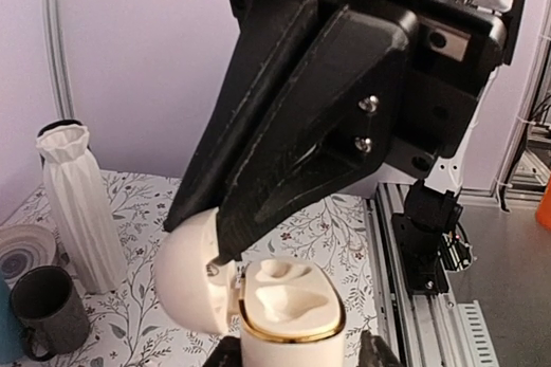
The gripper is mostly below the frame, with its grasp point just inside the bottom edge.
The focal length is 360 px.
How long is a straight line from the fingertips to the white case seen at (x=73, y=179), in centimeters? -> 38.5 cm
How long is a straight line from the fingertips to the charging case seen at (x=287, y=303), in centimeters? -> 3.1 cm
